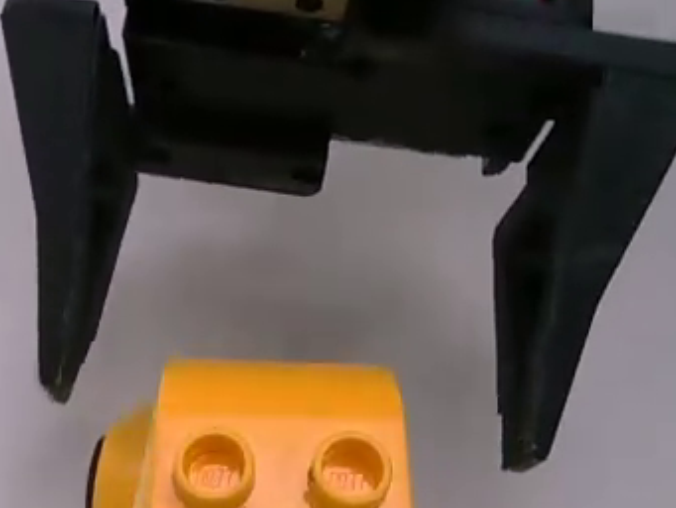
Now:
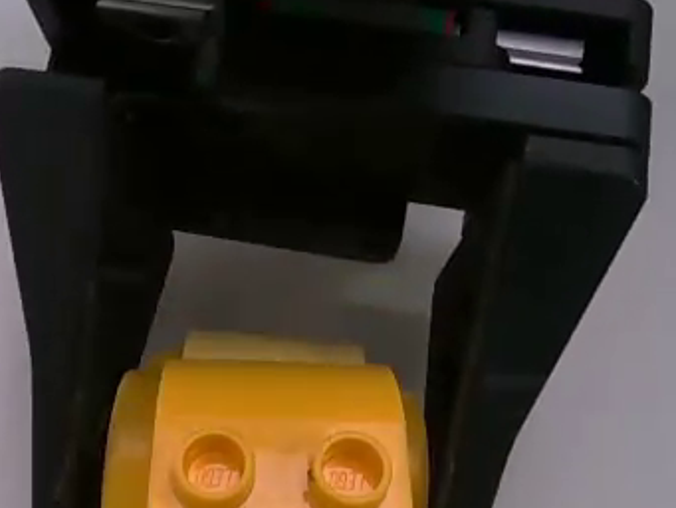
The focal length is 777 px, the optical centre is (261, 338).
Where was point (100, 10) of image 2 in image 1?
moved
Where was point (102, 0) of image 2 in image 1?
moved
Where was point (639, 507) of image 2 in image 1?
out of view
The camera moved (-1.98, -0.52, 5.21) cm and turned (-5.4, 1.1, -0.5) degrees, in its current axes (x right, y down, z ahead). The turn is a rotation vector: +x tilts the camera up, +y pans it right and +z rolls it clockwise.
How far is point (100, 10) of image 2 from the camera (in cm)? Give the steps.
In image 1: it moved, so can't triangulate
Depth ~ 12.4 cm
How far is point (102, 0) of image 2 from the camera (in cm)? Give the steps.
In image 1: it moved, so can't triangulate
Depth ~ 12.3 cm
